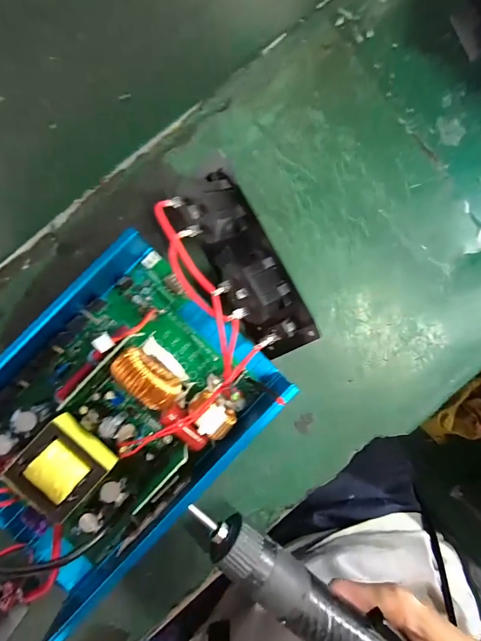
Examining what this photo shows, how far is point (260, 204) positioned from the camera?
9.34 inches

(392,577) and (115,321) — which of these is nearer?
(115,321)

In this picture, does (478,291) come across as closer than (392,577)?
Yes

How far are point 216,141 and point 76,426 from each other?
223 millimetres

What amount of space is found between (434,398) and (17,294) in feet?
1.091

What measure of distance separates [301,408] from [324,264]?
0.372ft

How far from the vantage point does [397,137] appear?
240 mm

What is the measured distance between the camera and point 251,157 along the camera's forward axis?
236mm

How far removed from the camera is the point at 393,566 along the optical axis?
33.3 cm

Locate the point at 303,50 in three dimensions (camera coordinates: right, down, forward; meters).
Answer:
(0.048, -0.206, 0.234)

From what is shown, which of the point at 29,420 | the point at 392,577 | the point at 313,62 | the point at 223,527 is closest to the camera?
the point at 29,420

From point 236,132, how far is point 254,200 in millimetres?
53

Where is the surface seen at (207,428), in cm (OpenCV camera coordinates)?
(-2.0, 6.6, 18.7)

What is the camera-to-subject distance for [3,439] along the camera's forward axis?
18.5cm

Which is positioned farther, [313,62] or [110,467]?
[313,62]

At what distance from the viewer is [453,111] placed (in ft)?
0.801

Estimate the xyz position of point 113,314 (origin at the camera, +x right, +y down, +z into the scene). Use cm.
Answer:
(-8.8, -0.4, 21.3)

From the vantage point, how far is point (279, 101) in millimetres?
235

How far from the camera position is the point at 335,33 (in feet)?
0.775

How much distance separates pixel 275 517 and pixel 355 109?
0.322m

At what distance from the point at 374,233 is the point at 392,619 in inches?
11.25

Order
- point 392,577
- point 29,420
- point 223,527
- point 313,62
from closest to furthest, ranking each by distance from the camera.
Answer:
1. point 29,420
2. point 223,527
3. point 313,62
4. point 392,577

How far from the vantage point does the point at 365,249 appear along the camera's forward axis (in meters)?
0.240
